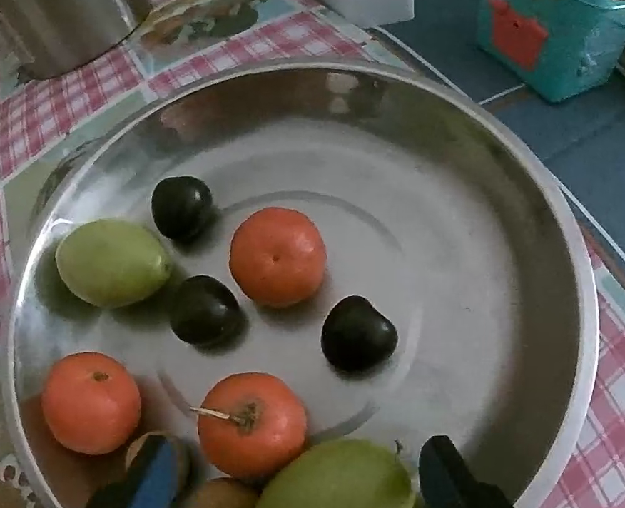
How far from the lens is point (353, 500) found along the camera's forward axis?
10.9cm

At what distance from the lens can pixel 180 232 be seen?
191mm

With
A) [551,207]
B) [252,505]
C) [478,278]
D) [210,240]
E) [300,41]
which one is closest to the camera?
[252,505]

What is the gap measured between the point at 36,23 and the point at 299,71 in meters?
0.23

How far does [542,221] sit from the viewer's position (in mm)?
153

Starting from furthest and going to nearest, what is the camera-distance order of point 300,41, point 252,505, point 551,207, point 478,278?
point 300,41 > point 478,278 > point 551,207 > point 252,505

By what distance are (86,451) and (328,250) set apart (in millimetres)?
129

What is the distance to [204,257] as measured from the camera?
0.640 ft

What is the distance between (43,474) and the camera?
0.405 ft

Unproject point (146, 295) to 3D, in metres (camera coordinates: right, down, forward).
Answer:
(-0.069, 0.016, 0.172)

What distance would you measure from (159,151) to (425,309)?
0.485 feet

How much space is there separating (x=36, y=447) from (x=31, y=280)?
0.249 feet

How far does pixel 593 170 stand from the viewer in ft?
0.65

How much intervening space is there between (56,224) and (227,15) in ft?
0.70

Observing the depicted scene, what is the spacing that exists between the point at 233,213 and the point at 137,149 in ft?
0.20

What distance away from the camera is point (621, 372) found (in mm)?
144

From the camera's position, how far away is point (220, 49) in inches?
10.79

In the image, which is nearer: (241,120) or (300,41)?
(241,120)

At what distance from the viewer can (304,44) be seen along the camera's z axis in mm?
264

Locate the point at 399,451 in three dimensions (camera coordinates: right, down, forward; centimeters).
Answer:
(3.2, 7.1, 14.4)

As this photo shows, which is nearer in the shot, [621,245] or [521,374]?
[521,374]

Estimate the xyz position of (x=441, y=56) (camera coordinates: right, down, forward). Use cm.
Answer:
(8.1, -12.8, 25.0)
